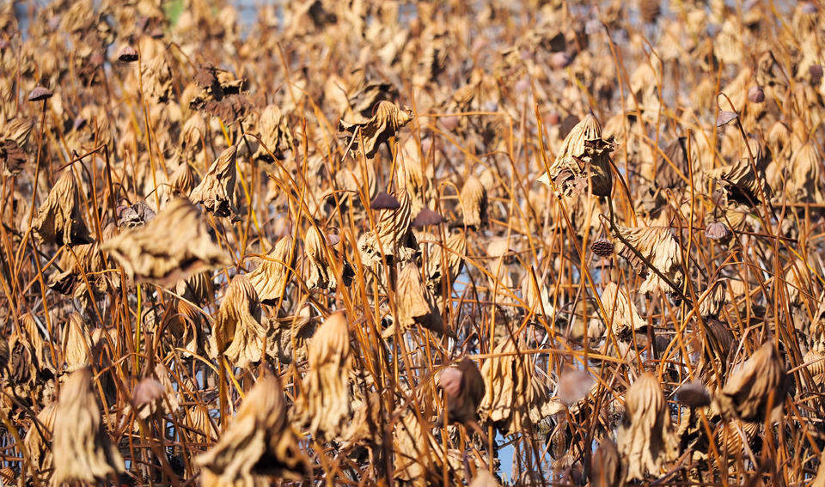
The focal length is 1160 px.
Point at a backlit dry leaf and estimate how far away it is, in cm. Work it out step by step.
Pixel: (168, 246)
Edges: (104, 251), (211, 239)
Span in the image = √((211 − 104)² + (251 − 239)²) = 108 px
Physical span ≈ 23.0 cm
Distance = focal length × physical span ÷ span in the image = 1160 × 23.0 ÷ 108 = 247.0 cm
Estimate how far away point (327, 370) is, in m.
2.641
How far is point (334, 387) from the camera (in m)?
2.647
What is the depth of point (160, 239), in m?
2.470
